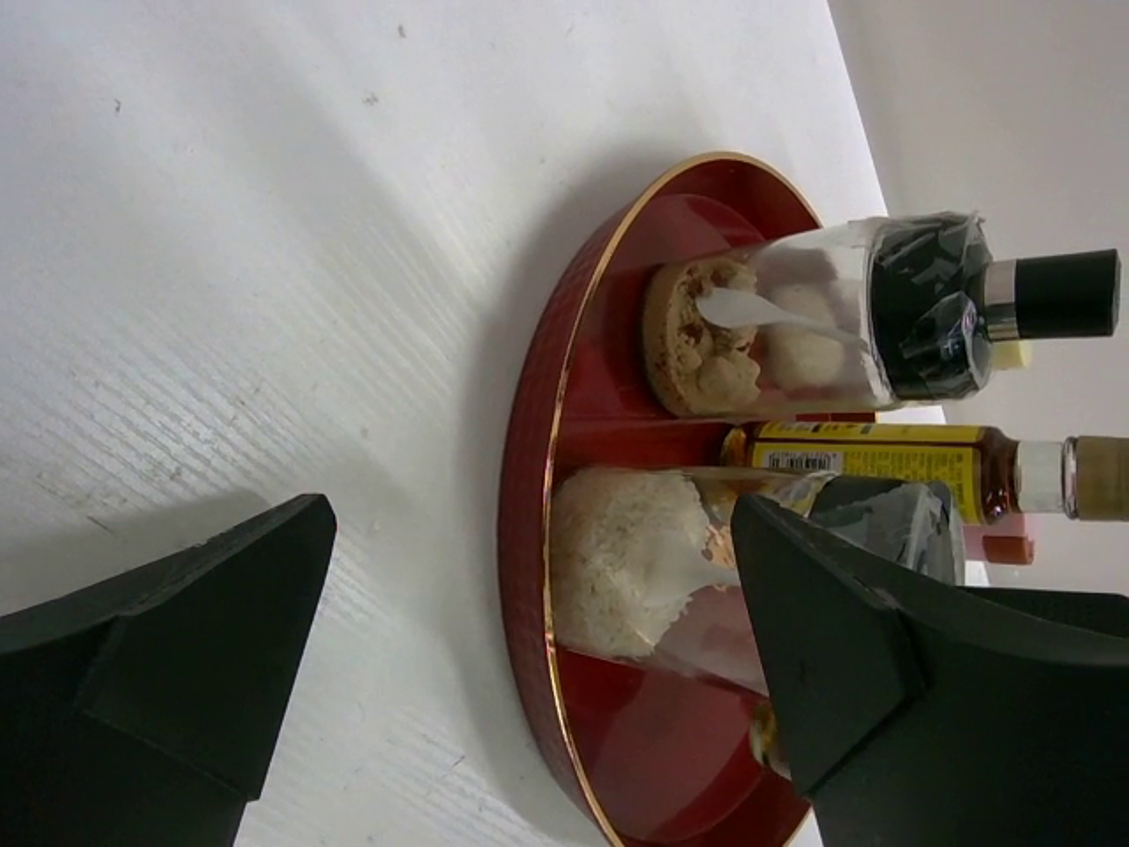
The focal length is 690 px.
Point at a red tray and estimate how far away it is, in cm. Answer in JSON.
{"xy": [644, 749], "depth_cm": 26.3}
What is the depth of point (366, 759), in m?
0.176
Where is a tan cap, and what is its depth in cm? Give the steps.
Pixel: (1103, 457)
Opposite edges: (1102, 438), (1102, 519)
Span in the image = 519 − 438 = 81 px
Real span ≈ 2.7 cm
Distance = focal length × real span ÷ span in the image = 690 × 2.7 ÷ 81 = 23.0 cm
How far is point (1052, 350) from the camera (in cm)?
58.2
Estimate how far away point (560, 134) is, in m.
0.237
